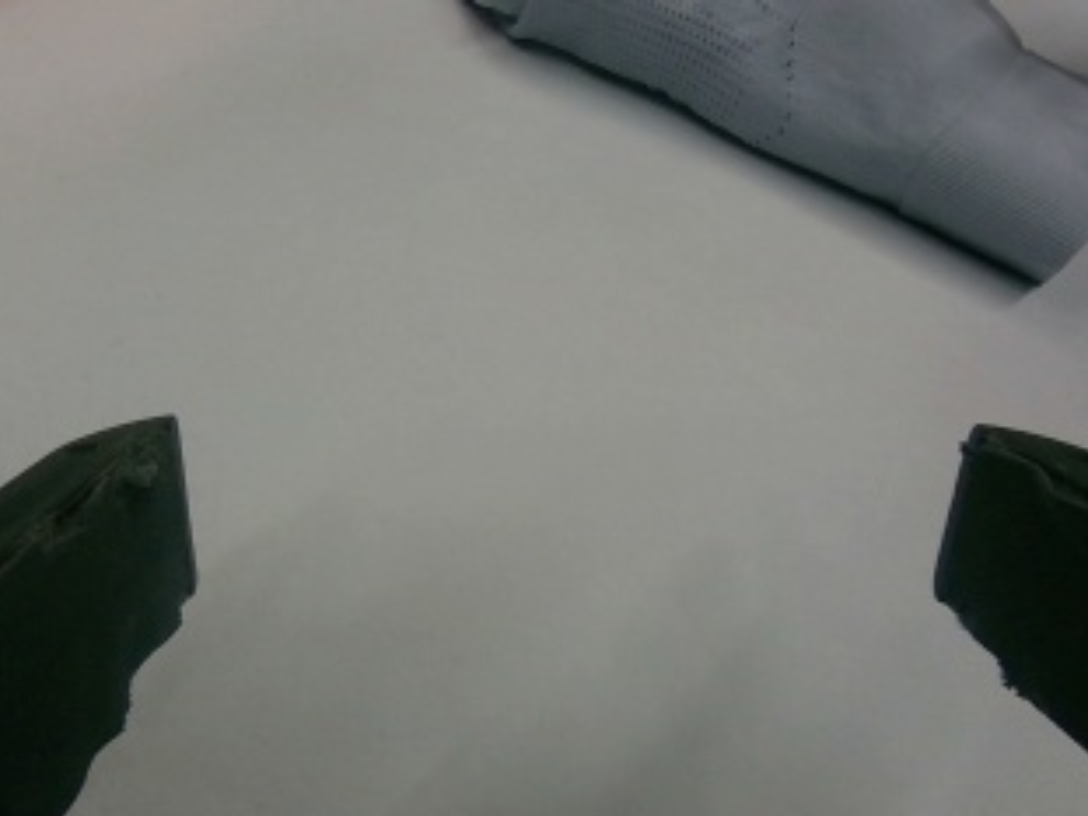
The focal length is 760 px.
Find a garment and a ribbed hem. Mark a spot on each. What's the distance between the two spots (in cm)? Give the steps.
Garment: pixel (893, 92), depth ≈ 25.9 cm
Ribbed hem: pixel (1026, 173), depth ≈ 23.8 cm
Gap in the image plane ≈ 4.7 cm
Depth gap = 25.9 - 23.8 = 2.1 cm
Distance = √(gap in the image plane² + depth gap²) = √(4.7² + 2.1²) = 5.1 cm
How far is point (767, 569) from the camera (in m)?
0.169
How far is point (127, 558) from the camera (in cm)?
7.5
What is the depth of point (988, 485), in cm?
7.9
